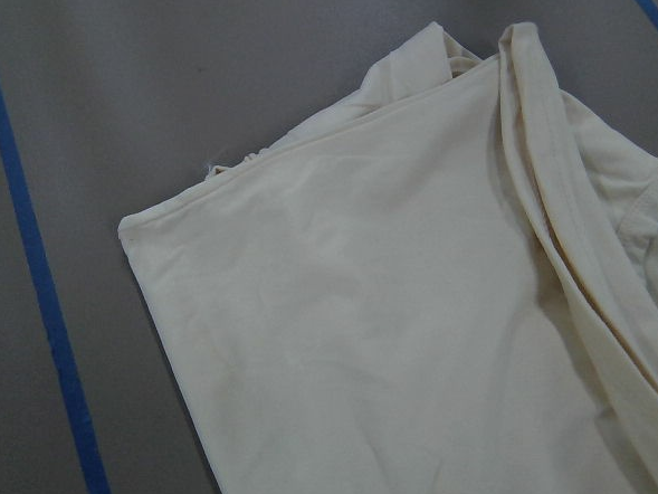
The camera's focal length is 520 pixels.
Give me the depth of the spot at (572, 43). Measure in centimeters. It's 32.0 cm away.
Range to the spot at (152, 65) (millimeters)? Depth: 320 mm.
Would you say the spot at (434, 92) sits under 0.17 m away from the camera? No
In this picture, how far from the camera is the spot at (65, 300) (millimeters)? About 278 mm.
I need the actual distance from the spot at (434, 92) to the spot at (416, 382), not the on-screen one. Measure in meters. It's about 0.170 m.
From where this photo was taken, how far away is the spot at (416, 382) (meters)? Around 0.261 m.
